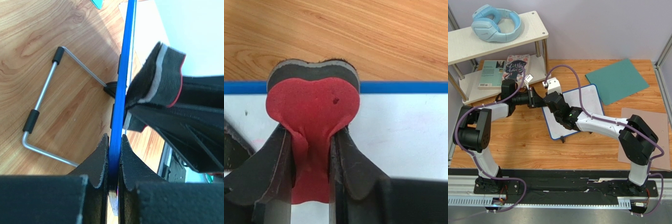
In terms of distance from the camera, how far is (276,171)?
0.092m

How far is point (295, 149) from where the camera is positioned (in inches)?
4.97

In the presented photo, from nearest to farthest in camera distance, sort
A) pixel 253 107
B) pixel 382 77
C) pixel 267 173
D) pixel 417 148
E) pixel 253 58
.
1. pixel 267 173
2. pixel 253 107
3. pixel 417 148
4. pixel 253 58
5. pixel 382 77

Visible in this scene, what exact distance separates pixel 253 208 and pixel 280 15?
279 millimetres

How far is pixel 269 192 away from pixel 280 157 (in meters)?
0.025

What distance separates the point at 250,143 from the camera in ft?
0.512

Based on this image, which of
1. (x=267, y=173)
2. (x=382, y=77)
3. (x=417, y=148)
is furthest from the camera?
(x=382, y=77)

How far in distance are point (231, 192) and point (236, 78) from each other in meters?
0.235

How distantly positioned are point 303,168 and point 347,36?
0.725 feet

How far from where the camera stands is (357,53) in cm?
32.3

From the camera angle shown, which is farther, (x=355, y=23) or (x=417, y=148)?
(x=355, y=23)

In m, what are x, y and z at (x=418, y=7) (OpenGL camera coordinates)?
(0.091, 0.117, -0.351)

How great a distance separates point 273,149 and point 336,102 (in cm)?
3.0

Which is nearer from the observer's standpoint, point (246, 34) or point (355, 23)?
point (246, 34)

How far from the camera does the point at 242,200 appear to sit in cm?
6.5

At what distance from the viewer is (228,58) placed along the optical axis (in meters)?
0.294

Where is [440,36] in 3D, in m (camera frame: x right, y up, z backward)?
(0.114, 0.083, -0.348)

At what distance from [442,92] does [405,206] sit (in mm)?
137

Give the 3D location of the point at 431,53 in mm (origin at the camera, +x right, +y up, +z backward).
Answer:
(101, 62, -340)

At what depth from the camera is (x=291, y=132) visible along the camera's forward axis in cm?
12.4

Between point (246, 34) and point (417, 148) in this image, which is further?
point (246, 34)

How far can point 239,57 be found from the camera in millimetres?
297

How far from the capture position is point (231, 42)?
298mm
